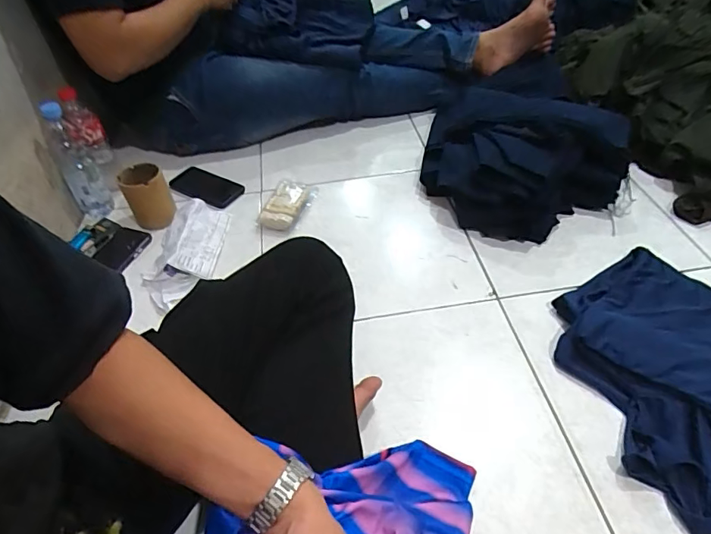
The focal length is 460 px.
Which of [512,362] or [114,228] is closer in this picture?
[512,362]

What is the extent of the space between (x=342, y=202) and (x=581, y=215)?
19.15 inches

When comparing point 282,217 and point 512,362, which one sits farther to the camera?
point 282,217

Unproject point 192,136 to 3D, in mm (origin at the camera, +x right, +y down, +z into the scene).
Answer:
(-383, -306, 1075)

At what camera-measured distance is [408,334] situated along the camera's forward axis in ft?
2.437

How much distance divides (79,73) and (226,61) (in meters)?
0.305

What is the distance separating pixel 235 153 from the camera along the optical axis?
1095mm

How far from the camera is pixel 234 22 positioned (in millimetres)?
1011

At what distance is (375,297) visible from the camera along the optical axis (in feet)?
2.674

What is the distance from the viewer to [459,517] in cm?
52.6

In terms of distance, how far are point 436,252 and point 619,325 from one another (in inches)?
12.63

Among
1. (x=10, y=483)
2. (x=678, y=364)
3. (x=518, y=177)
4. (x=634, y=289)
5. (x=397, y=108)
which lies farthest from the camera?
(x=397, y=108)

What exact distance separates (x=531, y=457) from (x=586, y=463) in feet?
0.236

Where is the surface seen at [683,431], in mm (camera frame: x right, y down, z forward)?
(418, 209, 585)

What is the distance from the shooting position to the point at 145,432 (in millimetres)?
393

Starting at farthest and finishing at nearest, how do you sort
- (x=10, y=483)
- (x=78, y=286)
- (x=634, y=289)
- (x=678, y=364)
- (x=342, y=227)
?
(x=342, y=227), (x=634, y=289), (x=678, y=364), (x=78, y=286), (x=10, y=483)

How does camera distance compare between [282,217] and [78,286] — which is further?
[282,217]

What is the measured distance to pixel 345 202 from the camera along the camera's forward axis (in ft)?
3.233

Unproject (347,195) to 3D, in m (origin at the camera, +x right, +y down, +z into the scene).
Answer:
(-0.017, -0.156, 0.999)

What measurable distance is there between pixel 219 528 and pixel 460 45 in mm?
1157

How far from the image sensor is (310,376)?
0.547m

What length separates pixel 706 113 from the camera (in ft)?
3.163

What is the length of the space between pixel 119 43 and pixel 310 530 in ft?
2.698
